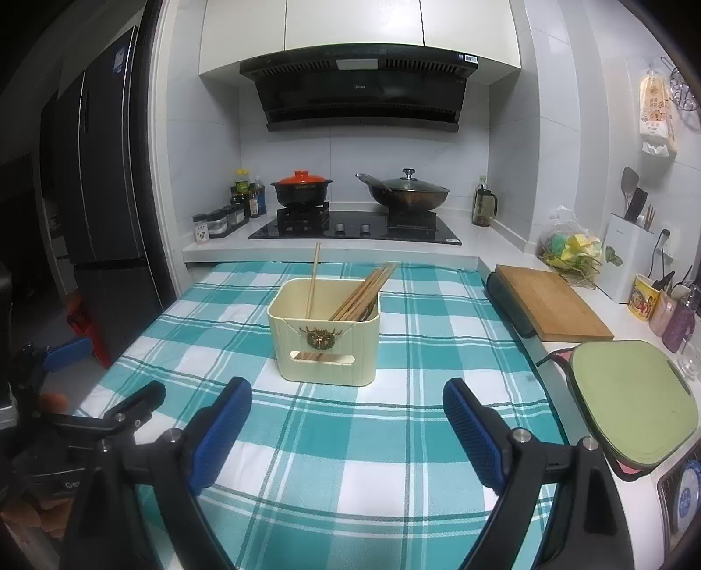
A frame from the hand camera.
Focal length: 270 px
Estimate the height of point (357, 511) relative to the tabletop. 0 mm
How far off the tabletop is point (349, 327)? 114 mm
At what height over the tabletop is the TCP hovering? 228 mm
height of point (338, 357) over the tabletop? 52 mm
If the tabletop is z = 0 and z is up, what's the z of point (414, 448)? 0 mm
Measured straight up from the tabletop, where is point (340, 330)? 109 mm
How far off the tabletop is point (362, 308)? 101 mm
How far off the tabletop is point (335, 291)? 99 mm
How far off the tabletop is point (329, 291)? 99 mm
